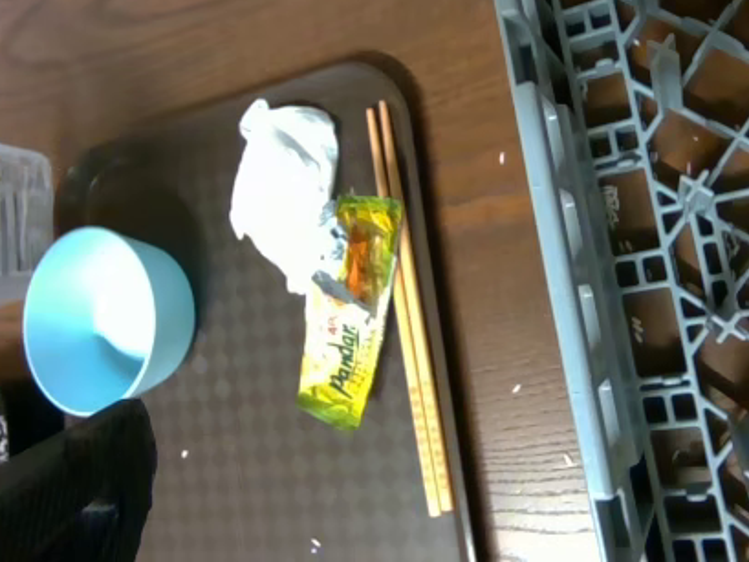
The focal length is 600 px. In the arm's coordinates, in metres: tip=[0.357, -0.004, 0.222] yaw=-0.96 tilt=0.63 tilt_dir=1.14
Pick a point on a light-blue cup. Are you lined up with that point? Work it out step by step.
Light-blue cup: at (110, 297)
Spot straight below the gripper: (594, 358)
Gap right in the image ≈ -0.354 m
Gap up in the image ≈ 0.019 m
Image right, in the arm's axes = (cos(yaw), sin(yaw)) = (cos(-0.96), sin(-0.96)) = (0.574, -0.819)
Image up, in the arm's axes = (-sin(yaw), cos(yaw)) = (0.819, 0.574)
Move = gap right × image right + gap up × image up = -0.354 × (0.574, -0.819) + 0.019 × (0.819, 0.574) = (-0.188, 0.301) m
Target = tip + move = (0.357, -0.004) + (-0.188, 0.301) = (0.169, 0.297) m
Length of the move = √((-0.188)² + 0.301²) = 0.355 m
Lined up (within 0.02 m)? 0.355 ≥ 0.02, so no
